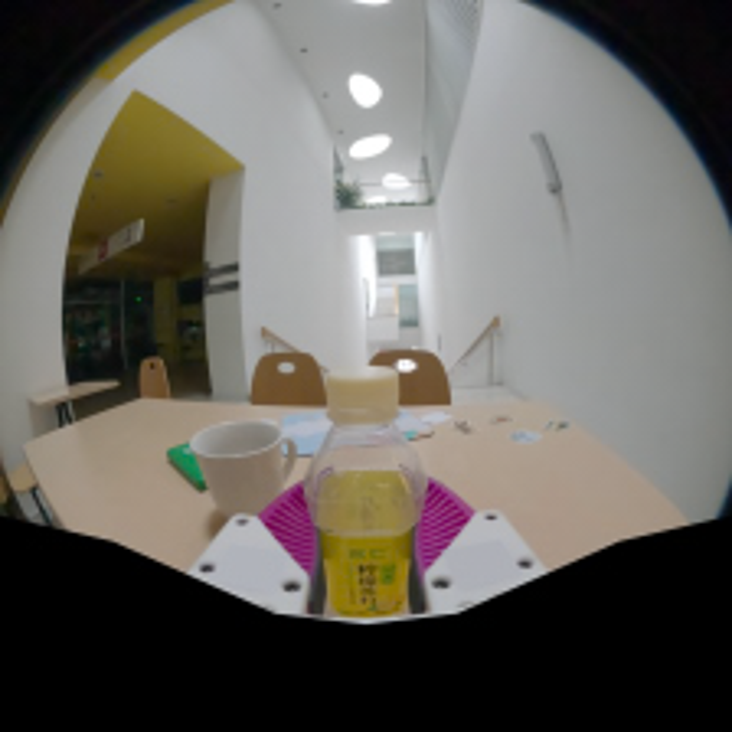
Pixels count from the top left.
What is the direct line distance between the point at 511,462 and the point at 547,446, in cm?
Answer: approx 8.8 centimeters
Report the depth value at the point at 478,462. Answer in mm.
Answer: About 355 millimeters.
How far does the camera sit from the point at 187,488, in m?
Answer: About 0.293 meters.
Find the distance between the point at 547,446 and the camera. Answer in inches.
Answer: That's 14.5 inches.
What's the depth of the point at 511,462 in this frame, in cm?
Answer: I'd say 34.1 centimeters.
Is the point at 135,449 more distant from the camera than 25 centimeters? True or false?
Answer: True.
